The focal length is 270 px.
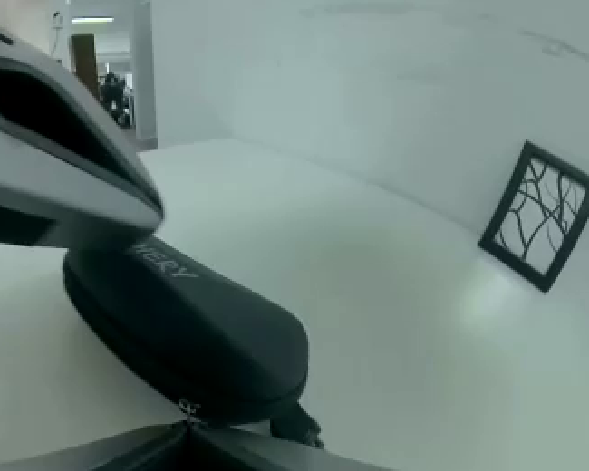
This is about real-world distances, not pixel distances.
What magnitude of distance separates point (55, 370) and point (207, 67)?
75.6cm

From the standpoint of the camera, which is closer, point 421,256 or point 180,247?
point 180,247

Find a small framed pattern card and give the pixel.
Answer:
[539,216]

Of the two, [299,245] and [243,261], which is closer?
[243,261]

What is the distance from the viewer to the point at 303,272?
24.5 centimetres

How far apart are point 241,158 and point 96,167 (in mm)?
458

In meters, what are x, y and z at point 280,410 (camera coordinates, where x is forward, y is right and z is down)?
(0.109, -0.002, 0.077)

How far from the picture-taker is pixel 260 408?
0.341 feet

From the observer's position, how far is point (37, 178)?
55mm

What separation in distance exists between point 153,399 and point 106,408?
0.026m

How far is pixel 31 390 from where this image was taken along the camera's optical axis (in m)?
0.085

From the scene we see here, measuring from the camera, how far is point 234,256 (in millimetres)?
246

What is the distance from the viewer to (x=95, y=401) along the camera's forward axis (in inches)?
3.80

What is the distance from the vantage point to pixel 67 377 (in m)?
0.101

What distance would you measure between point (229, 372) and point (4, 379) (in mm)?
138

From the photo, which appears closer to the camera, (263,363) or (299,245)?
(263,363)

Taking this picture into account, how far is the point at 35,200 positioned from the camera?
54 mm

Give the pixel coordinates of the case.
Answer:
[189, 321]

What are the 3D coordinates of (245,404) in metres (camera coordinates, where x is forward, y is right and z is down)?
(0.102, -0.017, 0.072)
